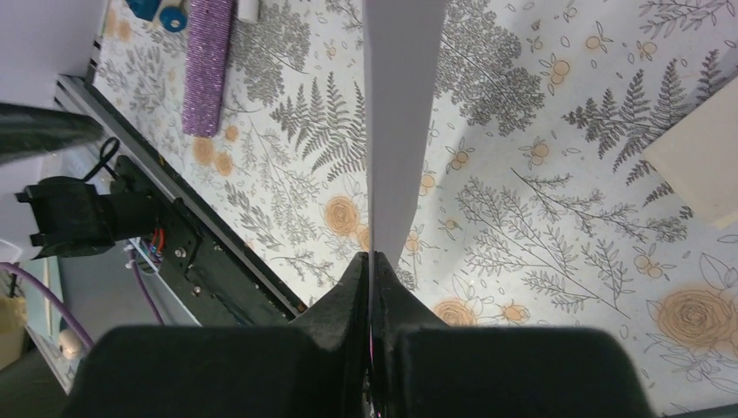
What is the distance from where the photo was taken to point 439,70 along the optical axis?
314 mm

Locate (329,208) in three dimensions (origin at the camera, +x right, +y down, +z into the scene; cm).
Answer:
(-4.4, -0.5, 38.8)

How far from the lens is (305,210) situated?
40.3cm

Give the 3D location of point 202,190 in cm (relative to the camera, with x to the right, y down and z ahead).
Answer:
(-21.7, -2.9, 47.9)

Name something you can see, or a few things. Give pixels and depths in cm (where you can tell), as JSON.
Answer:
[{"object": "thin grey sheet", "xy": [400, 104]}, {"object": "letter", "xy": [696, 165], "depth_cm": 23.7}]

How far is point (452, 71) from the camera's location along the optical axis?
0.309m

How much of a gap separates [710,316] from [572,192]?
0.119 metres

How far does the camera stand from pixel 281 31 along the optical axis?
387mm

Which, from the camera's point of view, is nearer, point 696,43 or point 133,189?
point 696,43

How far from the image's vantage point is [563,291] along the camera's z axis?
0.292m

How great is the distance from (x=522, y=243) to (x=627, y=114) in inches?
4.58

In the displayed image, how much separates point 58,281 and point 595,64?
91.2 cm

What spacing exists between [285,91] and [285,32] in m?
0.059

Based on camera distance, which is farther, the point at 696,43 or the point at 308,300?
the point at 308,300

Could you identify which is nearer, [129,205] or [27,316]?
[129,205]

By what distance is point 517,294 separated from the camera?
1.013 ft

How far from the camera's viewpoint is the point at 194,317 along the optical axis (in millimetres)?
519

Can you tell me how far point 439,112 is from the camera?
319 millimetres
